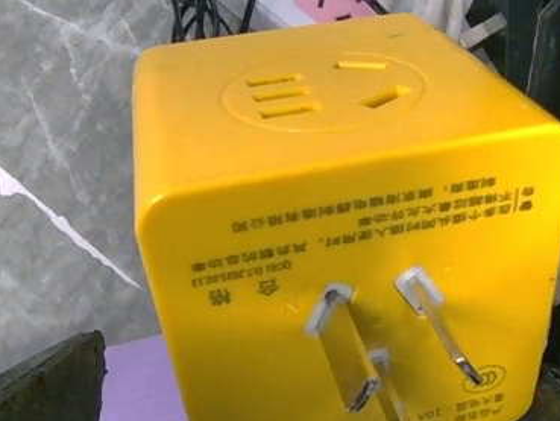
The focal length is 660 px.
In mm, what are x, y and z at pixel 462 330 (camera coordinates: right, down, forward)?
(28, 18, 98)

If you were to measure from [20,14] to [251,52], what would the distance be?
11.37 inches

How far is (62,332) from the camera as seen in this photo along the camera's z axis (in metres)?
0.31

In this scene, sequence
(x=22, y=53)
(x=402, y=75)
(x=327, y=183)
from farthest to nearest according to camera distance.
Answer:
1. (x=22, y=53)
2. (x=402, y=75)
3. (x=327, y=183)

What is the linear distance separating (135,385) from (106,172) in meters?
0.11

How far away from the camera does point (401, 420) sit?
99mm

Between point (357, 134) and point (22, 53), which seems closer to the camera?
point (357, 134)

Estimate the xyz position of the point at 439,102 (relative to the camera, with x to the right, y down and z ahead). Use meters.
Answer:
(0.022, -0.015, 0.092)

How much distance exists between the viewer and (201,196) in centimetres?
7.9

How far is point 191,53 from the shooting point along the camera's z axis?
11.8cm

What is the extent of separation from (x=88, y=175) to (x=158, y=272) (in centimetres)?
26.4

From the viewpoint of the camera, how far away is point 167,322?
0.09m

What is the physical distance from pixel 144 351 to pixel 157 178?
208 mm

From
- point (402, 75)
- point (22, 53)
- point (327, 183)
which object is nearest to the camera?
point (327, 183)

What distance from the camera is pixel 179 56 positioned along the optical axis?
117 millimetres

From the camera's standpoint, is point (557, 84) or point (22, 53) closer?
point (557, 84)

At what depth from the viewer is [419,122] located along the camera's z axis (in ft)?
0.28

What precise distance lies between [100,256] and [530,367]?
0.824 feet

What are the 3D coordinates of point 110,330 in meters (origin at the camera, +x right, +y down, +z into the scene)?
(-0.080, 0.057, 0.310)

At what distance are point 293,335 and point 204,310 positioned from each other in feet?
0.04

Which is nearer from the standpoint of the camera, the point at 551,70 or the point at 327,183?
the point at 327,183

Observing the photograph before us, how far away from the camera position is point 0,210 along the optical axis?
33.2 cm

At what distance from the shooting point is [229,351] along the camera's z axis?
0.300 ft
